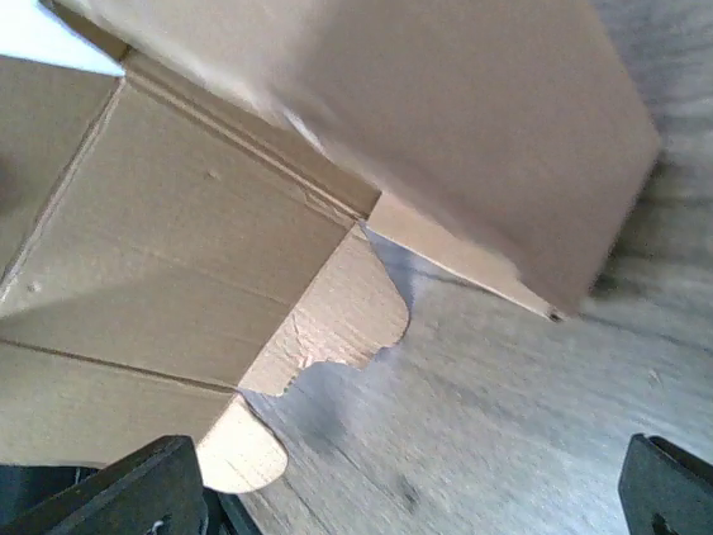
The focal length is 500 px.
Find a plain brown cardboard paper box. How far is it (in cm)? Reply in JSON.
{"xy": [147, 277], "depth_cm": 16.7}
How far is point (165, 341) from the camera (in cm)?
18.3
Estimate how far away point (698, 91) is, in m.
0.138
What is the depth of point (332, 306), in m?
0.212
